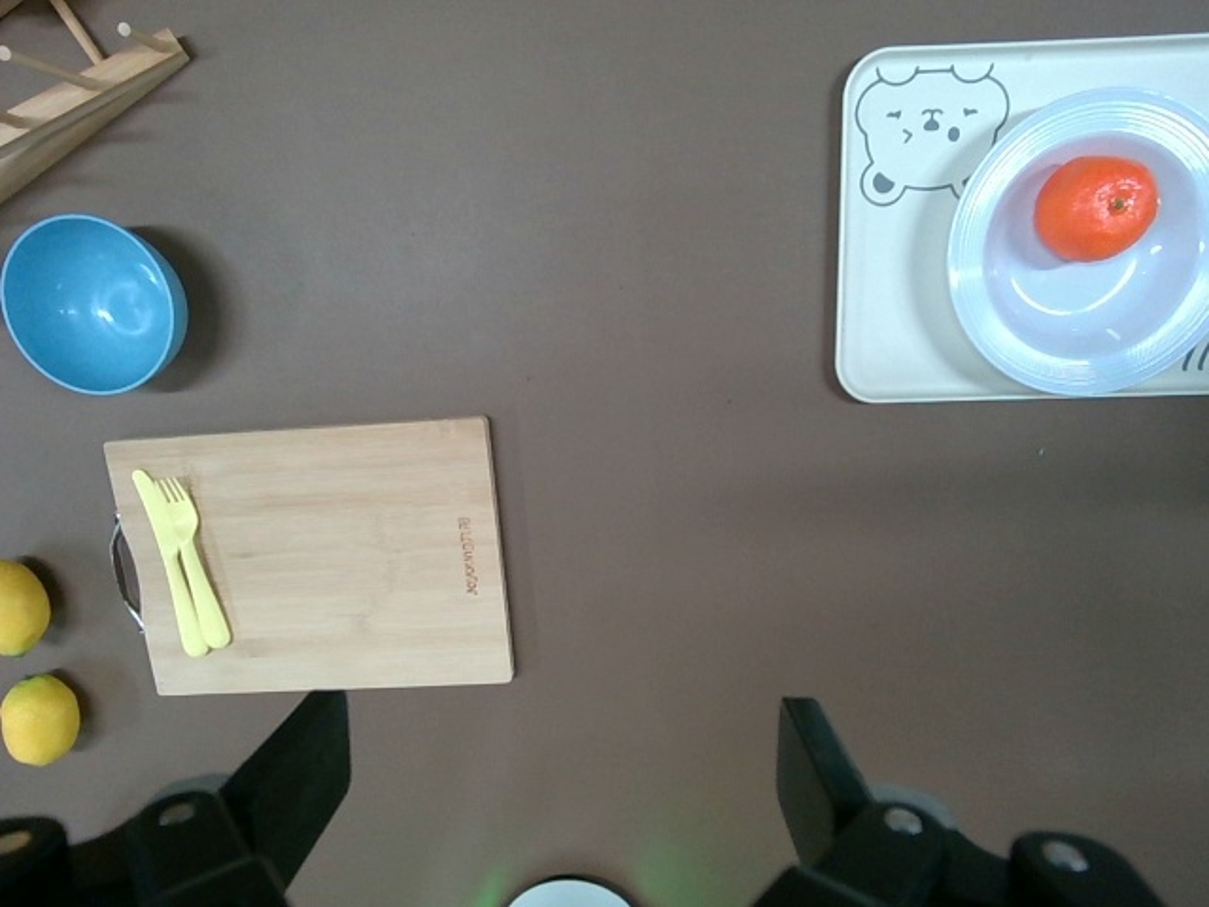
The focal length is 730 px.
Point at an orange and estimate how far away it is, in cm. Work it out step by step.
Position in the image: (1098, 203)
Endpoints: (1096, 157), (1096, 259)
Span in pixels = 259 - 157 = 102 px
True span ≈ 7.2 cm
Depth = focal length × true span / span in pixels = 730 × 7.2 / 102 = 51.5 cm
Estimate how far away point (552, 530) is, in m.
0.634
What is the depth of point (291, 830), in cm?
12.4
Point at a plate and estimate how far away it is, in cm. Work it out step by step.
Position in the image: (1077, 329)
Endpoints: (1078, 93), (1078, 393)
Span in pixels = 393 - 93 = 300 px
True span ≈ 22.8 cm
Depth = focal length × true span / span in pixels = 730 × 22.8 / 300 = 55.5 cm
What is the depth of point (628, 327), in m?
0.598
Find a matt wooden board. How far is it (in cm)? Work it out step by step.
Position in the image: (350, 539)
Endpoints: (138, 572), (499, 549)
Span in pixels = √((499 - 138)² + (572 - 549)²) = 362 px
True span ≈ 32.2 cm
Depth = focal length × true span / span in pixels = 730 × 32.2 / 362 = 64.9 cm
